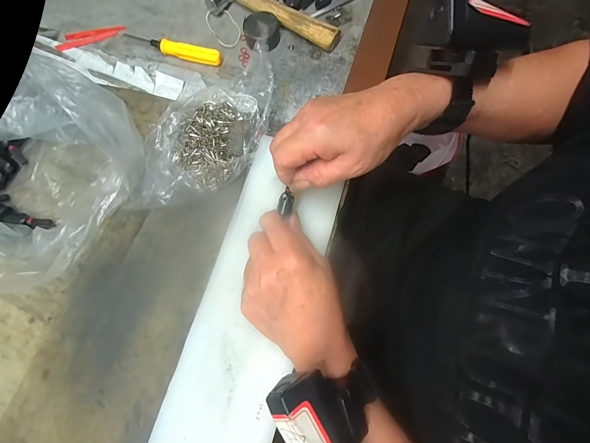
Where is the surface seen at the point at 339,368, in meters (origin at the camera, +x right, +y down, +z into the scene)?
(0.031, 0.102, 0.214)

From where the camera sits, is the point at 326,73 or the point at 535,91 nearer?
the point at 535,91

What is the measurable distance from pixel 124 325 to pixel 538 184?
0.35m

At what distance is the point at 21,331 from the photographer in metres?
0.28

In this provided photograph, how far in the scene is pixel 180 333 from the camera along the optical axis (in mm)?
275

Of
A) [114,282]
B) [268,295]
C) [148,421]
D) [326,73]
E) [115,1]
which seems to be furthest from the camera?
[115,1]

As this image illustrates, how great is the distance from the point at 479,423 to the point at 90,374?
297 millimetres

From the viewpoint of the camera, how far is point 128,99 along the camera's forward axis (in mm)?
339

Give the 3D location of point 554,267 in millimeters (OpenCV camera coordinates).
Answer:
(142, 26, 170)

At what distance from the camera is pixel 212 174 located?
307 millimetres

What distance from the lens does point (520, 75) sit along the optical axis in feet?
0.80

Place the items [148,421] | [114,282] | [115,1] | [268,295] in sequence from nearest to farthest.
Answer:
1. [268,295]
2. [148,421]
3. [114,282]
4. [115,1]

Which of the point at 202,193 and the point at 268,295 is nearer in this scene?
the point at 268,295

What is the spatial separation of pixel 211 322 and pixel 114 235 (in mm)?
132

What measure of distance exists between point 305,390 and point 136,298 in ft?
0.61

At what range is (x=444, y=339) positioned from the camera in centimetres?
21.4

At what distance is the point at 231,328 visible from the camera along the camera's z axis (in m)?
0.27

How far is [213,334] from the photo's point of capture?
26.4cm

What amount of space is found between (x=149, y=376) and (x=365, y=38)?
410 millimetres

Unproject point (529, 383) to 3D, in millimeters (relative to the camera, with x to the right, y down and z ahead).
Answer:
(117, 81, 154)

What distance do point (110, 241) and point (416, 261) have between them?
304mm

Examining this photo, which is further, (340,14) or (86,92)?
(340,14)

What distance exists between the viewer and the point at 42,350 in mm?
276
